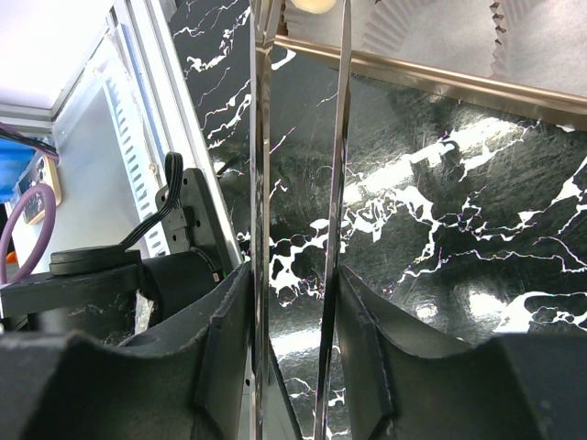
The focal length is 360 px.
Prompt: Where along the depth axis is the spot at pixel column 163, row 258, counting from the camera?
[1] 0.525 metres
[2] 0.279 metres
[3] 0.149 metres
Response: 2

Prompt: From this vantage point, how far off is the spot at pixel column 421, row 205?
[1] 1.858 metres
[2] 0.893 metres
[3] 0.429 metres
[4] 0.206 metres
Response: 4

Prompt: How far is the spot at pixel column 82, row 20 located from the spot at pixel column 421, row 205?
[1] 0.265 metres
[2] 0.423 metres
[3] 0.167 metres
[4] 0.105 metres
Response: 2

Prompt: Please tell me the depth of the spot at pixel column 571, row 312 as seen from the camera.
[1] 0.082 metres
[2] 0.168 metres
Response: 2

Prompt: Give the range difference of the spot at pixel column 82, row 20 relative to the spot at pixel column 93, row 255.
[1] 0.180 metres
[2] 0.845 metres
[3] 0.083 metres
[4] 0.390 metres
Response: 1

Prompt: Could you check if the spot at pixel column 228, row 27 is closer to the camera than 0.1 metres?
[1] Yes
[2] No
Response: 2

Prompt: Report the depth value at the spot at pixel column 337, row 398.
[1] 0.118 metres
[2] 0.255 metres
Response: 2

